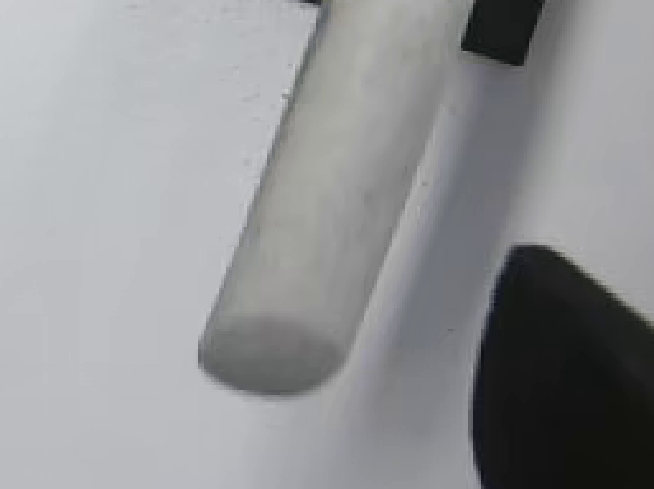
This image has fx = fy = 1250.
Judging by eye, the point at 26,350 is 313 millimeters from the camera.
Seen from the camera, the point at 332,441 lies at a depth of 316 millimeters.
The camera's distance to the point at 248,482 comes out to 318 millimeters.
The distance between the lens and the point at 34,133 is 304 millimeters.
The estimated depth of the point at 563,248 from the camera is 308 millimeters.
